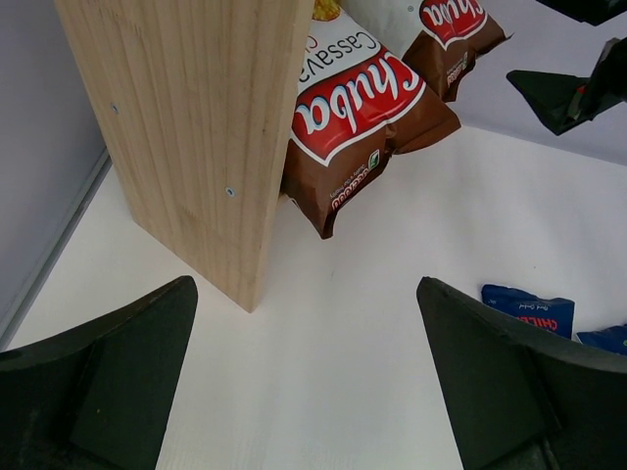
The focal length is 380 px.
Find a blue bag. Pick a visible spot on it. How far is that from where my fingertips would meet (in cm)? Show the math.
Where the fingertips would meet: pixel (310, 288), depth ~ 14.9 cm
Blue bag: pixel (554, 313), depth ~ 51.5 cm
Ahead = object depth - fingertip depth = 51.5 - 14.9 = 36.6 cm
Right of the fingertips ~ 32.7 cm
Down from the fingertips ~ 8.3 cm
Straight-line distance = sqrt(ahead**2 + right**2 + down**2) = sqrt(36.6**2 + 32.7**2 + 8.3**2) = 49.8 cm
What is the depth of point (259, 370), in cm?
43.3
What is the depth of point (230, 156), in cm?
26.5
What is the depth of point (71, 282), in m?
0.445
